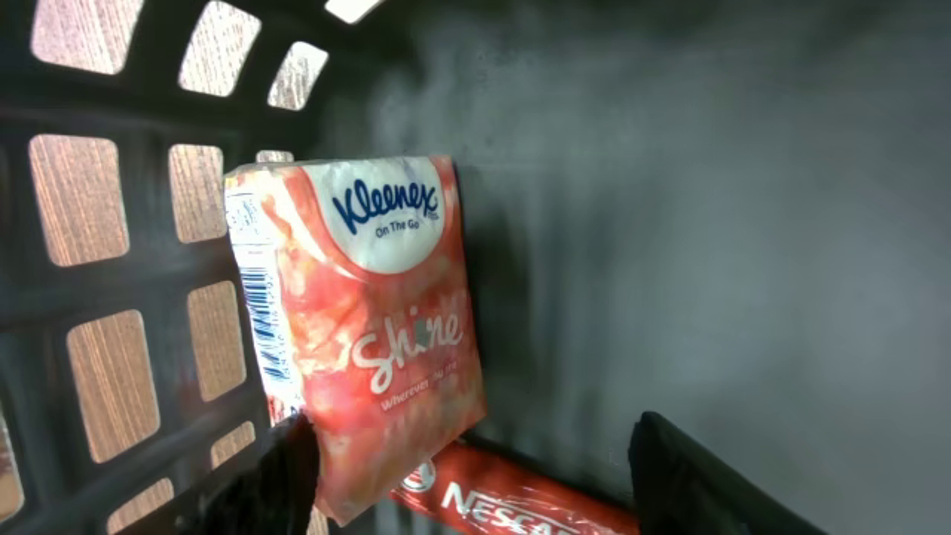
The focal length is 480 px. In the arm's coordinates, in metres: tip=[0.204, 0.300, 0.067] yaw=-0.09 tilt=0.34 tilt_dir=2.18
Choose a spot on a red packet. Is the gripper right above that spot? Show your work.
Red packet: at (345, 228)
Going straight down, the gripper lands at: (512, 351)
Error right in the image: about -0.029 m
Error up in the image: about 0.040 m
Image right, in the arm's axes = (cos(yaw), sin(yaw)) = (cos(-0.09), sin(-0.09)) = (0.996, -0.090)
Image up, in the arm's axes = (-sin(yaw), cos(yaw)) = (0.090, 0.996)
Move = error right * image right + error up * image up = -0.029 * (0.996, -0.090) + 0.040 * (0.090, 0.996) = (-0.025, 0.042) m
Target = tip + move = (0.204, 0.300) + (-0.025, 0.042) = (0.179, 0.342) m
Distance to move = sqrt((-0.025)^2 + 0.042^2) = 0.049 m
Lined up (within 0.02 m)? 0.049 >= 0.02, so no
